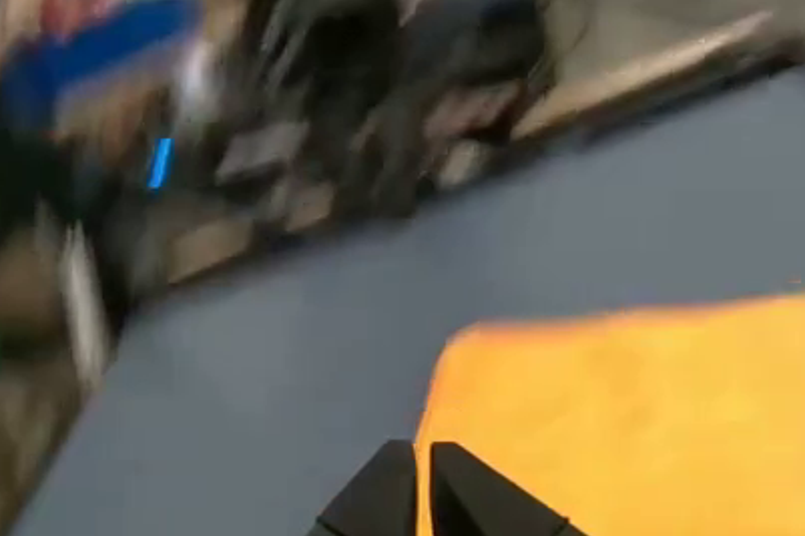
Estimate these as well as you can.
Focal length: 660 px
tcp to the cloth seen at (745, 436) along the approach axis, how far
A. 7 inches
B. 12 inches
A
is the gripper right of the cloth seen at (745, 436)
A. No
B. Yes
A
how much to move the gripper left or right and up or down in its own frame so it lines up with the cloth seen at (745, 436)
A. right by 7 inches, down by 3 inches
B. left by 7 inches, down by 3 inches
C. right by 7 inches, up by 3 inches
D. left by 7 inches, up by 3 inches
A
